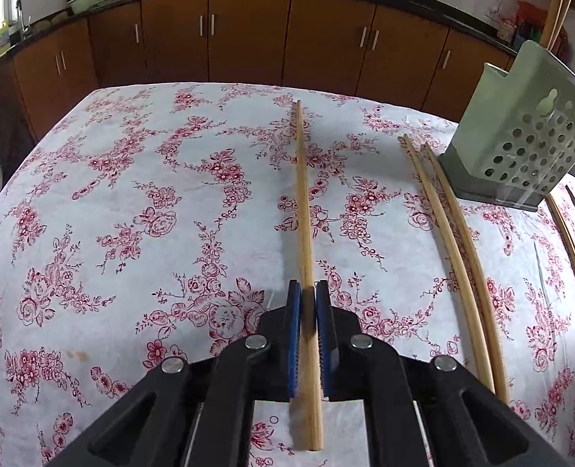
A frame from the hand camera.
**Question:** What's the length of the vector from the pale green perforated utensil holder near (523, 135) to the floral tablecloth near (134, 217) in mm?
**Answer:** approx. 275 mm

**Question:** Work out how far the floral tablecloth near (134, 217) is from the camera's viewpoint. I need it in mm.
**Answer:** approx. 150 mm

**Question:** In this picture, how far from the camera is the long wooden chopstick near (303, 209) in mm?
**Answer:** approx. 161 mm

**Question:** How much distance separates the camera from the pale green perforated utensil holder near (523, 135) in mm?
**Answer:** approx. 131 mm

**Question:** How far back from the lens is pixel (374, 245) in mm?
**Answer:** approx. 154 mm

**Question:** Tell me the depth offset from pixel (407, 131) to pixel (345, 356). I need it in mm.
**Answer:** approx. -158 mm

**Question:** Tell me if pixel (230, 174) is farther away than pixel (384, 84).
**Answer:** no

